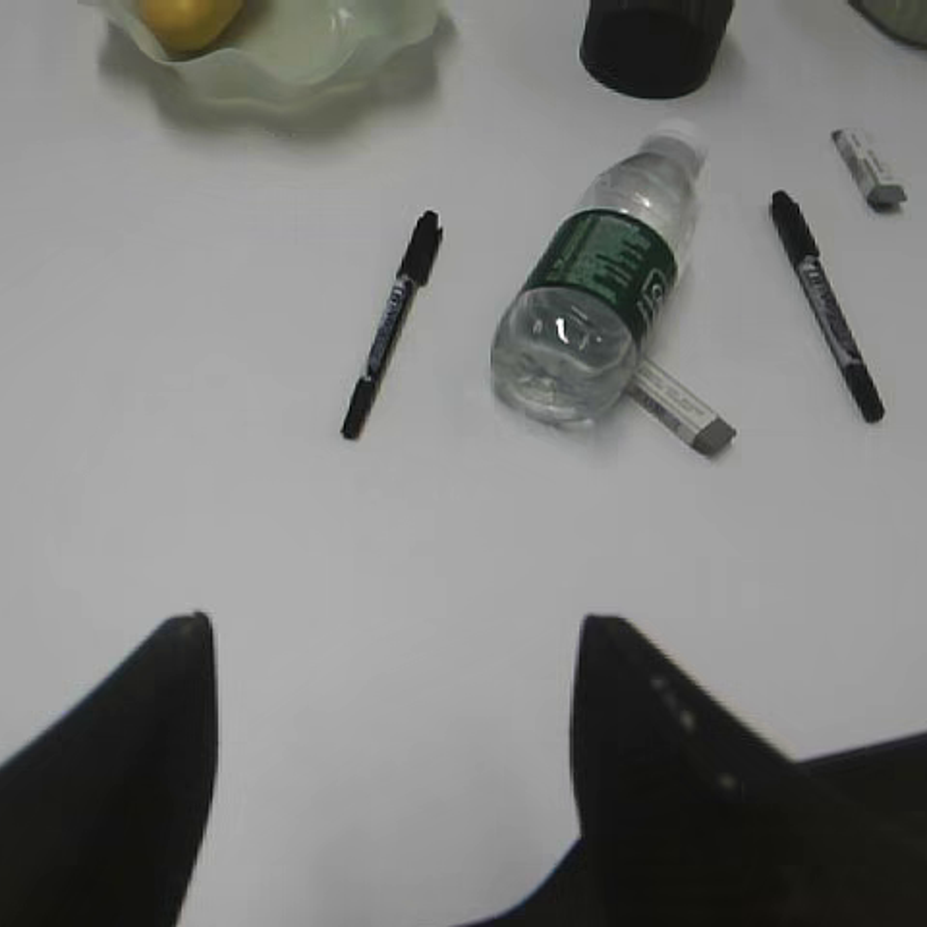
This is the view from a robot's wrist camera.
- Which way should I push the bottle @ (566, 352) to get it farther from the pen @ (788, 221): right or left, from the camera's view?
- left
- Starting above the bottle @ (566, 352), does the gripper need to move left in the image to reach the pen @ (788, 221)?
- no
